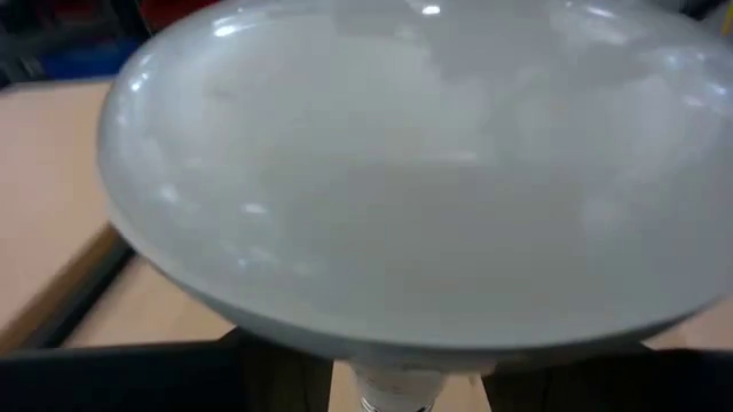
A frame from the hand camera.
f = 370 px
the point at x=48, y=253 vs the point at x=70, y=123 nearer: The point at x=48, y=253
the point at x=48, y=253–the point at x=62, y=148 distance: 0.310 meters
viewer distance to the point at x=94, y=53: 2.402 meters
depth of the point at x=24, y=179: 0.525 meters
the point at x=56, y=269 depth value: 0.361 meters
